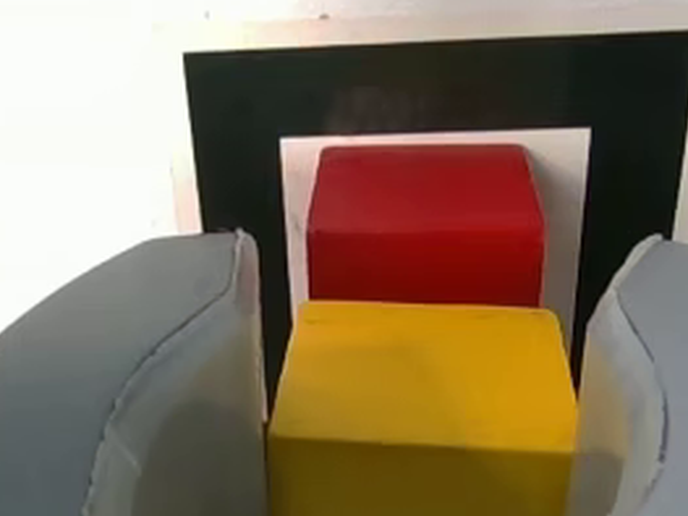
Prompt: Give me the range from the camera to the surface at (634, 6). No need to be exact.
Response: About 8 inches.

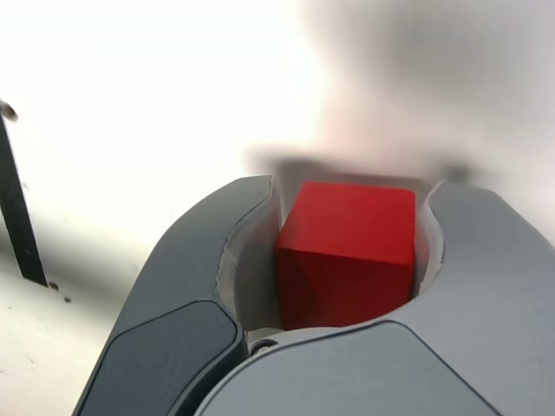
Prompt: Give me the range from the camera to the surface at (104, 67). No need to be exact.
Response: About 6 inches.

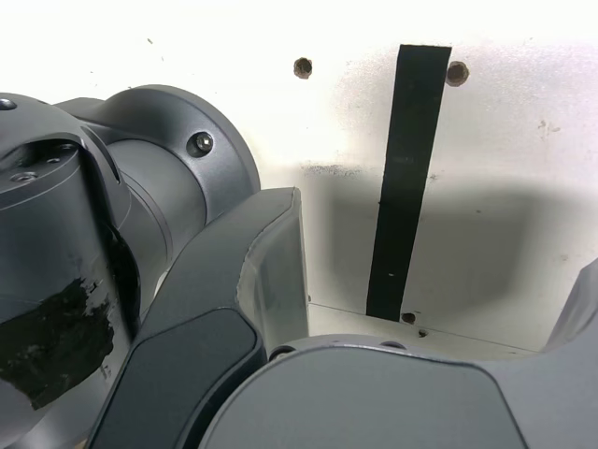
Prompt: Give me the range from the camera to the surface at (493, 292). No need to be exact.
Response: About 8 inches.

